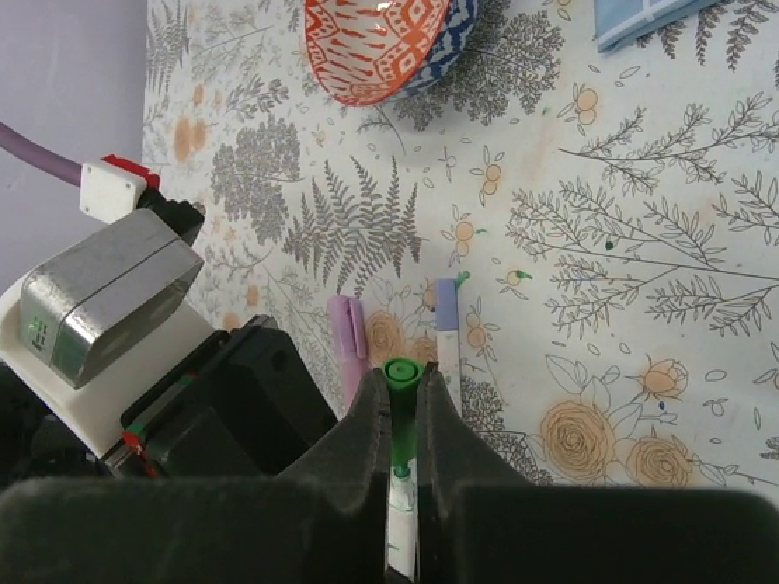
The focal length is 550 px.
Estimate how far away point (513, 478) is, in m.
0.08
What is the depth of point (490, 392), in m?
0.31
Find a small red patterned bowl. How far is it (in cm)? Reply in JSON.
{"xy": [374, 18], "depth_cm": 32.9}
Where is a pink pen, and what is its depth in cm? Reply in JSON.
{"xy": [345, 312], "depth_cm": 37.1}
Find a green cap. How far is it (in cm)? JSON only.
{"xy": [402, 372], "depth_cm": 13.8}
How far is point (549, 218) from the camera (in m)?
0.28
